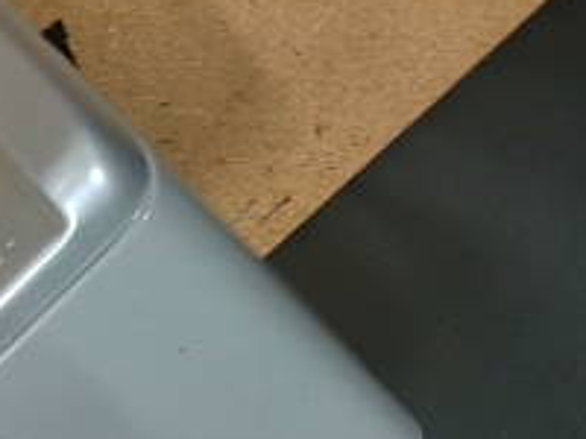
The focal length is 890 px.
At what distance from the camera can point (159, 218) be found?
0.191 meters

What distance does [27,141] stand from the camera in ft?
0.598

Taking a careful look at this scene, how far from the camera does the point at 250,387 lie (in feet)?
0.783

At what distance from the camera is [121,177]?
0.601 feet

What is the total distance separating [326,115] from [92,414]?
366 mm

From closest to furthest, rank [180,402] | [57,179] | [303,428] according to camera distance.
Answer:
1. [57,179]
2. [180,402]
3. [303,428]

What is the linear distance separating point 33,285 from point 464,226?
0.396m

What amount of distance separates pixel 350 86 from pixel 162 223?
14.61 inches

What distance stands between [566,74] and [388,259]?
0.525ft

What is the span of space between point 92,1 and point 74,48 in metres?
0.025

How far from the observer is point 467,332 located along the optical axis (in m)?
0.509

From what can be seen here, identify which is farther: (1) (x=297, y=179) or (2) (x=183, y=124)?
(1) (x=297, y=179)

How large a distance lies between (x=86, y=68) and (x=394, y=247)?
8.71 inches

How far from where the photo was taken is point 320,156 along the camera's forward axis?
0.568 meters

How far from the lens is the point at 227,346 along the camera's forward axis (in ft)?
0.735

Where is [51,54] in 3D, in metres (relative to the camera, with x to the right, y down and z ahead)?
(-0.054, -0.037, 0.197)

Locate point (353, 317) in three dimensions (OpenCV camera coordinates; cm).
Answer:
(3.6, 5.9, 54.3)

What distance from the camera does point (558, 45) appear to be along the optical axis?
0.586 m

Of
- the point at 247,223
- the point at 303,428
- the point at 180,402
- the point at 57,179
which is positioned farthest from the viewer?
the point at 247,223

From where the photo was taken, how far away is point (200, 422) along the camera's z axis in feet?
0.769

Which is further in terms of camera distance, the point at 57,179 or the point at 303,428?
the point at 303,428

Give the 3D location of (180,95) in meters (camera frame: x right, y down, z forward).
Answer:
(-0.061, -0.067, 0.483)

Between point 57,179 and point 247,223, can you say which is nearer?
point 57,179
